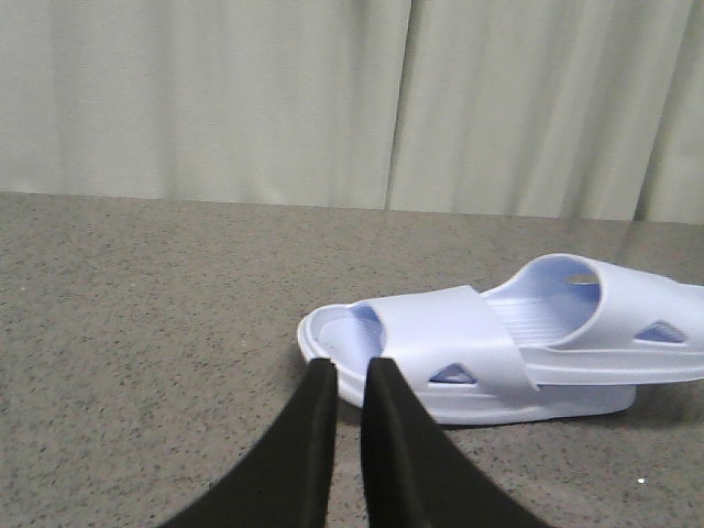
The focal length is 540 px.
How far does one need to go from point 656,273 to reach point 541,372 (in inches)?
14.96

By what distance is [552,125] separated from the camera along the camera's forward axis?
0.69 metres

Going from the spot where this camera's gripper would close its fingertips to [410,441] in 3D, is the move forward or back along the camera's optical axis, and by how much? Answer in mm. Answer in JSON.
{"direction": "back", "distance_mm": 36}

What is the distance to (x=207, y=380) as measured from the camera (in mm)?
334

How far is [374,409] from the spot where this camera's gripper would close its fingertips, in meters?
0.02

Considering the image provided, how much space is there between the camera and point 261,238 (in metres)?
0.53

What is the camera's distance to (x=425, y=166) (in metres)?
0.66

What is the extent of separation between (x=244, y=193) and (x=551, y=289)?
0.36m

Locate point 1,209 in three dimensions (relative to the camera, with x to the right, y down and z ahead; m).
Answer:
(-0.322, -0.030, 0.503)

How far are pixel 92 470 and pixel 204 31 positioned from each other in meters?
0.42

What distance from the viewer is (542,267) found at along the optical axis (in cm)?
39.0

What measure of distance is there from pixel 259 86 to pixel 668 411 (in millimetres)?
468

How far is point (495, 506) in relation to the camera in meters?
0.07

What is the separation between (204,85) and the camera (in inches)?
22.10

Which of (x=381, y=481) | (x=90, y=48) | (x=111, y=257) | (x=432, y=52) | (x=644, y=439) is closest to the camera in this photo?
(x=381, y=481)

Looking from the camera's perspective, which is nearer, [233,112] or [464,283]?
[464,283]

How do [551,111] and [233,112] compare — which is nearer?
[233,112]

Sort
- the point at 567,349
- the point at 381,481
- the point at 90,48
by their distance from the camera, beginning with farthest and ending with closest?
1. the point at 90,48
2. the point at 567,349
3. the point at 381,481

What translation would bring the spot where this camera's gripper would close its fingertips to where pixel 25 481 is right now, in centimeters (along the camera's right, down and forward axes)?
(-15.0, 7.7, 13.6)

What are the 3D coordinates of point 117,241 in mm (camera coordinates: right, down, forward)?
(-207, -1, 480)

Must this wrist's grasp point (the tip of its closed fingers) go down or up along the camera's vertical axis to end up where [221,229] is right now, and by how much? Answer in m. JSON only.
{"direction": "up", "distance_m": 0.046}

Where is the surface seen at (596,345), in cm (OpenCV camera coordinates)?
(14.1, 6.0, 31.6)

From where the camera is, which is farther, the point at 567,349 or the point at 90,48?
the point at 90,48

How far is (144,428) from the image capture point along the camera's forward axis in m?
0.29

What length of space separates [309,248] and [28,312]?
24.3 centimetres

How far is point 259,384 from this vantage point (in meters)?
0.34

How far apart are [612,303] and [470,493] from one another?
0.28m
